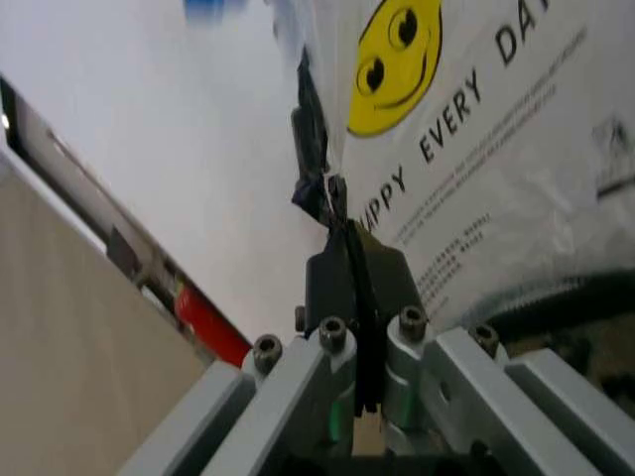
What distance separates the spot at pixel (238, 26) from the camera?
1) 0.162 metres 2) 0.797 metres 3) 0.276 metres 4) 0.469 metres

4

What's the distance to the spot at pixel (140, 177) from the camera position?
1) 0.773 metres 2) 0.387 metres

1

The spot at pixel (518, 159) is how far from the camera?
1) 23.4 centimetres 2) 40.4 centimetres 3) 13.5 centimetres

2

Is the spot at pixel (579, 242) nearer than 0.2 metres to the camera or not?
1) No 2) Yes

1

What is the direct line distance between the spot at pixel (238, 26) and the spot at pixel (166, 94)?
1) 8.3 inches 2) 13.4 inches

1

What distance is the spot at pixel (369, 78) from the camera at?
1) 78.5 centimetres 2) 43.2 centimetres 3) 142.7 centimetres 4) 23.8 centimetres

2

